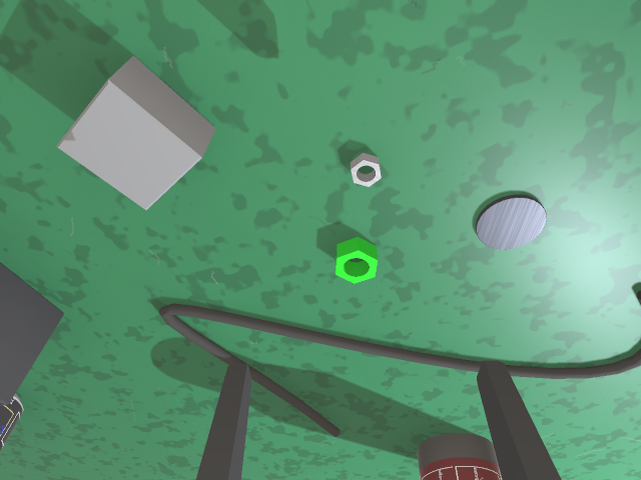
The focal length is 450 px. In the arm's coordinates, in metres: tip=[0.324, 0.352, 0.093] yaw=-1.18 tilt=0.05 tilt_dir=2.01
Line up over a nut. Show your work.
Nut: at (369, 177)
Spot straight below the gripper: (359, 220)
Error right in the picture ≈ 0.002 m
Error up in the picture ≈ 0.022 m
Picture right, in the arm's axes = (cos(yaw), sin(yaw)) = (cos(-1.18), sin(-1.18)) = (0.381, -0.925)
Picture up, in the arm's axes = (-sin(yaw), cos(yaw)) = (0.925, 0.381)
Move = error right × picture right + error up × picture up = 0.002 × (0.381, -0.925) + 0.022 × (0.925, 0.381) = (0.021, 0.007) m
New position = tip + move = (0.324, 0.352) + (0.021, 0.007) = (0.345, 0.359) m
Distance to move = √(0.021² + 0.007²) = 0.022 m
Already lined up (within 0.02 m)? 0.022 ≥ 0.02, so no
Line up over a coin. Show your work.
Coin: at (511, 221)
Spot straight below the gripper: (359, 220)
Error right in the picture ≈ 0.056 m
Error up in the picture ≈ 0.002 m
Picture right, in the arm's axes = (cos(yaw), sin(yaw)) = (cos(-1.18), sin(-1.18)) = (0.381, -0.925)
Picture up, in the arm's axes = (-sin(yaw), cos(yaw)) = (0.925, 0.381)
Move = error right × picture right + error up × picture up = 0.056 × (0.381, -0.925) + 0.002 × (0.925, 0.381) = (0.023, -0.051) m
New position = tip + move = (0.324, 0.352) + (0.023, -0.051) = (0.347, 0.301) m
Distance to move = √(0.023² + (-0.051)²) = 0.056 m
Already lined up (within 0.02 m)? 0.056 ≥ 0.02, so no
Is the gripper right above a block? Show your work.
Block: at (138, 134)
Spot straight below the gripper: (359, 220)
Error right in the picture ≈ -0.066 m
Error up in the picture ≈ 0.047 m
Picture right, in the arm's axes = (cos(yaw), sin(yaw)) = (cos(-1.18), sin(-1.18)) = (0.381, -0.925)
Picture up, in the arm's axes = (-sin(yaw), cos(yaw)) = (0.925, 0.381)
Move = error right × picture right + error up × picture up = -0.066 × (0.381, -0.925) + 0.047 × (0.925, 0.381) = (0.018, 0.079) m
New position = tip + move = (0.324, 0.352) + (0.018, 0.079) = (0.342, 0.431) m
Distance to move = √(0.018² + 0.079²) = 0.081 m
Lined up (within 0.02 m)? 0.081 ≥ 0.02, so no
